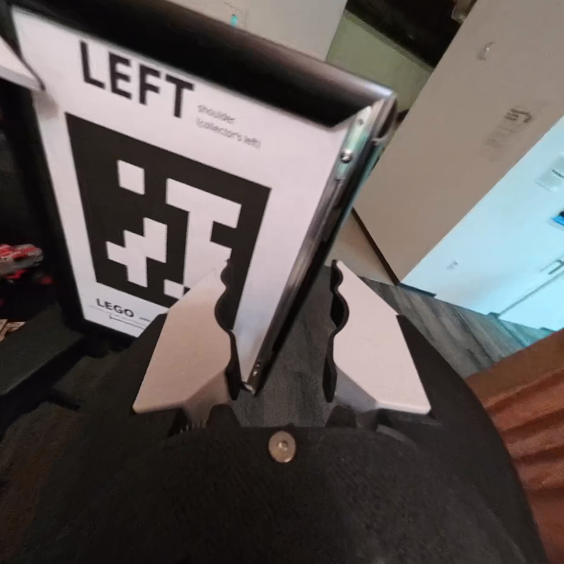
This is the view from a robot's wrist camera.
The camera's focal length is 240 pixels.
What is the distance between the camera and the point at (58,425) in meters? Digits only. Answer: 0.88
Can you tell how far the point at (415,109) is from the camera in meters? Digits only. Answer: 3.13
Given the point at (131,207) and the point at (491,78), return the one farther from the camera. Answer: point at (491,78)
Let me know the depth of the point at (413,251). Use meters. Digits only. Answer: 2.57
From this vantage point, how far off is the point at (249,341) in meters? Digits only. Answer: 0.23
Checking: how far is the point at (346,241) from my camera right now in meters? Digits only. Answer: 3.08
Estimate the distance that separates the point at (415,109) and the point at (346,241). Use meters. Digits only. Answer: 1.99
